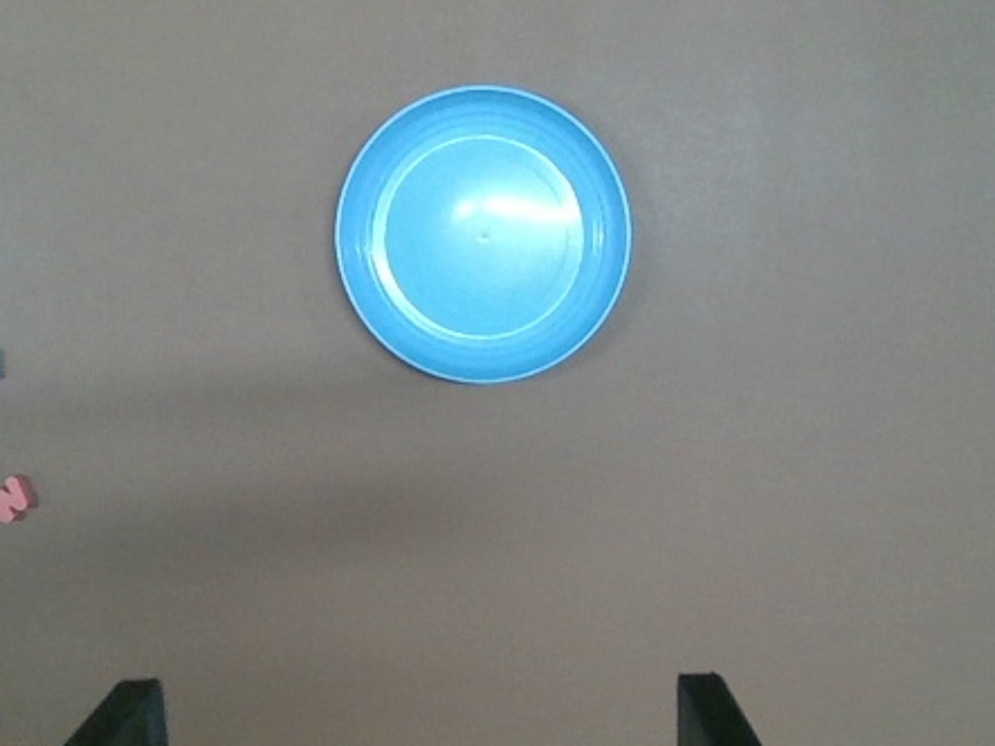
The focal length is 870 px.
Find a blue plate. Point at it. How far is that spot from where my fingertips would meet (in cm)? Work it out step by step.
Where the fingertips would meet: pixel (423, 688), depth ≈ 16.4 cm
Blue plate: pixel (484, 216), depth ≈ 59.9 cm
Forward = object depth - fingertip depth = 59.9 - 16.4 = 43.5 cm
Right of the fingertips ≈ 1.3 cm
Down from the fingertips ≈ -16.7 cm
Distance = sqrt(forward^2 + right^2 + down^2) = sqrt(43.5^2 + 1.3^2 + (-16.7)^2) = 46.6 cm
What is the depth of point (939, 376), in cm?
61.5
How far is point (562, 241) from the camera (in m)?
0.60
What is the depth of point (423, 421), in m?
0.62
